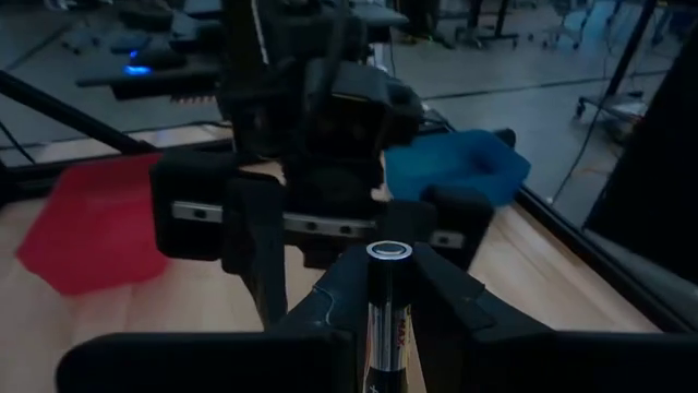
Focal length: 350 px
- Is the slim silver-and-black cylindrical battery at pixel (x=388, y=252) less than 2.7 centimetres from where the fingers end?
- yes
